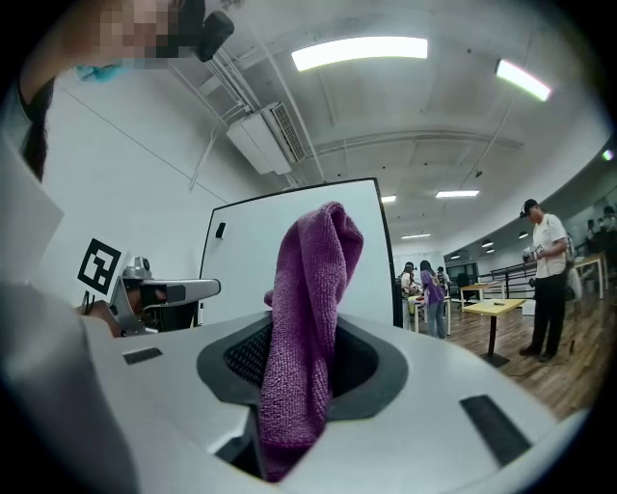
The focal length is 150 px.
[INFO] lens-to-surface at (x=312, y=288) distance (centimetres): 8
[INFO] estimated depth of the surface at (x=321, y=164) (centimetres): 286
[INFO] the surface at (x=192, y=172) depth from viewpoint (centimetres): 123
